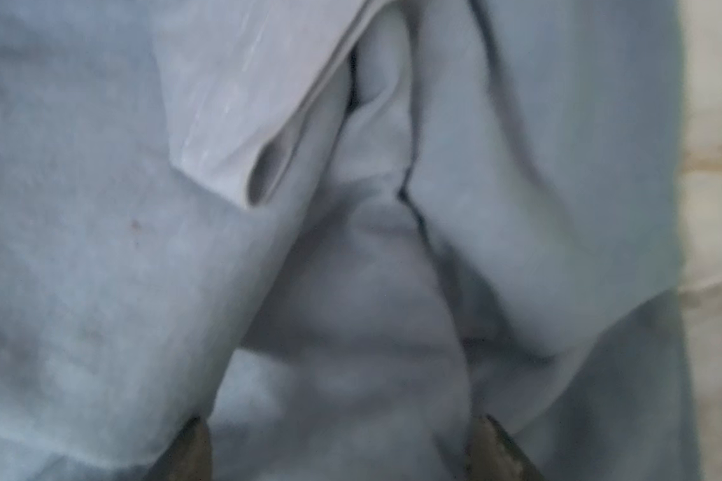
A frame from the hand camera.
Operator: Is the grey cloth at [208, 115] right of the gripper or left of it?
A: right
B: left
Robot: B
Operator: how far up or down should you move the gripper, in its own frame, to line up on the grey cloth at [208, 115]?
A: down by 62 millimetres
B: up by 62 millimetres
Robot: B
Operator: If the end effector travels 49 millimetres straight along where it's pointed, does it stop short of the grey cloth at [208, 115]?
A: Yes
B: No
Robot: B
